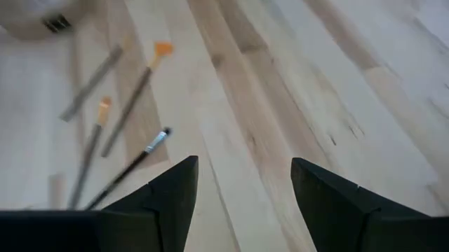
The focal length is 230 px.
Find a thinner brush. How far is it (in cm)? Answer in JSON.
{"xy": [103, 109], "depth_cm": 28.9}
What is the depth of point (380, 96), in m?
0.278
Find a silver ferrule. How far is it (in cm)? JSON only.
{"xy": [161, 136], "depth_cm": 26.8}
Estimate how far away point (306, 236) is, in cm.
21.5
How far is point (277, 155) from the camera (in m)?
0.252
